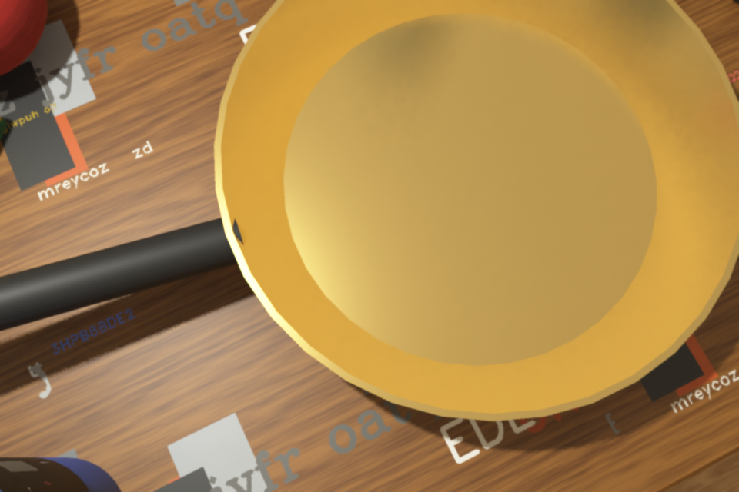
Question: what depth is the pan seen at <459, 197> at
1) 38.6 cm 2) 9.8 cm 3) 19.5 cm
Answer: 1

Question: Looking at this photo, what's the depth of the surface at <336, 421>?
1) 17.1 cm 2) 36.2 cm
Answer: 2

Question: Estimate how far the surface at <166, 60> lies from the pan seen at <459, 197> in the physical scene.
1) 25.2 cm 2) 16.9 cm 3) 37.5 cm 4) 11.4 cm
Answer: 2

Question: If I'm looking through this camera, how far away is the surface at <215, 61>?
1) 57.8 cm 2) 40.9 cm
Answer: 2

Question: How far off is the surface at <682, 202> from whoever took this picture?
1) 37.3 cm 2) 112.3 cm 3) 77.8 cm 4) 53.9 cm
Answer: 1

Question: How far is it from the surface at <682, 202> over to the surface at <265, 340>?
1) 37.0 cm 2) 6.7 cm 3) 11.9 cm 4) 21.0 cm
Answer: 4

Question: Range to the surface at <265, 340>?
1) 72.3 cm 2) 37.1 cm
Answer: 2

